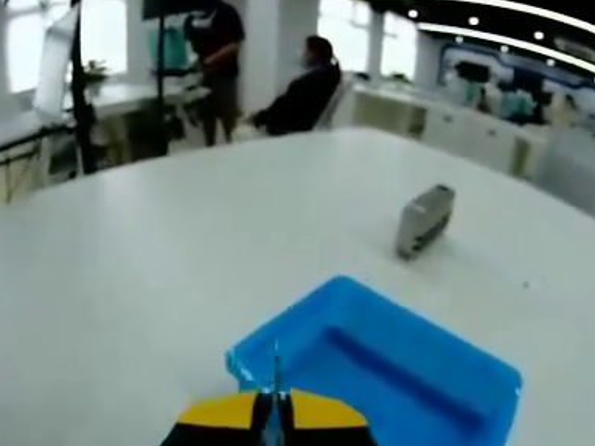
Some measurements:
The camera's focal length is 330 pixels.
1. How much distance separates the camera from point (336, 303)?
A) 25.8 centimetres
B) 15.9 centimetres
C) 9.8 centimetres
A
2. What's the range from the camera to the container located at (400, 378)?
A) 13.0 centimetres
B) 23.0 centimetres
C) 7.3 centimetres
B
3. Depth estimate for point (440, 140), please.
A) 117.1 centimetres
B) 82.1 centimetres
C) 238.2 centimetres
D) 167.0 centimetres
C
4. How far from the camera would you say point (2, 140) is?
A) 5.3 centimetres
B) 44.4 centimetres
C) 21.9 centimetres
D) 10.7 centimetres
B
